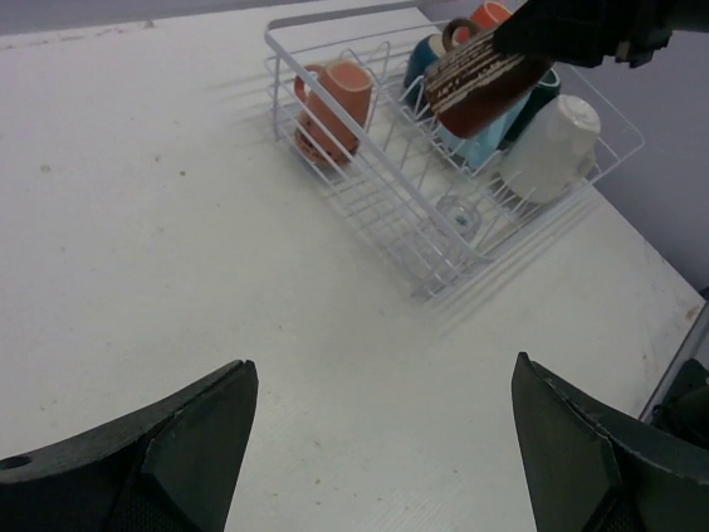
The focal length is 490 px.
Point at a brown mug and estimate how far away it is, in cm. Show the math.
Pixel: (474, 84)
Edges: (448, 129), (495, 52)
Span in the image = √((495 − 448)² + (129 − 52)²) = 90 px
True span ≈ 6.3 cm
Distance from the camera = focal length × true span / span in the image = 490 × 6.3 / 90 = 34.3 cm
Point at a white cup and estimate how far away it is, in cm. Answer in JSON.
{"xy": [552, 154], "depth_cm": 56.7}
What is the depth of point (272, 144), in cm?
52.8
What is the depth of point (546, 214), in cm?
66.2
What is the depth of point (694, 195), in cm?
72.4
